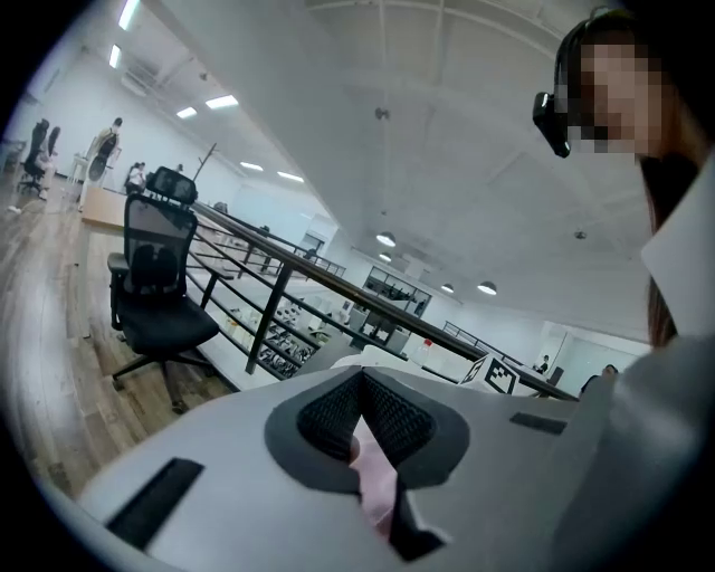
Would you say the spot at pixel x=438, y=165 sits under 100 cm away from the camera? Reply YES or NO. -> NO
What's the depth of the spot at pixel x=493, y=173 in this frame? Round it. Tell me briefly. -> Close to 212 cm.
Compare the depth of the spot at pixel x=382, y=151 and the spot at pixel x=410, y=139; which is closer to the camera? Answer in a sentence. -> The closer one is the spot at pixel x=410, y=139.
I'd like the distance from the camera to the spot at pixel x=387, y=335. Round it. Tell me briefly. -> Roughly 873 cm.
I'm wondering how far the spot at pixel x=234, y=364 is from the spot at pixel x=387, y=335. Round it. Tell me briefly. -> Somewhere around 838 cm.
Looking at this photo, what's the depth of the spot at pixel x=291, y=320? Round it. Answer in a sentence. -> It's 493 cm away.
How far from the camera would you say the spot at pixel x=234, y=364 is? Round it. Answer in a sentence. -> It's about 100 cm away.
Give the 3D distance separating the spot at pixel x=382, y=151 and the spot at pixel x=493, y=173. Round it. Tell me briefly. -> Best guess: 213 cm.
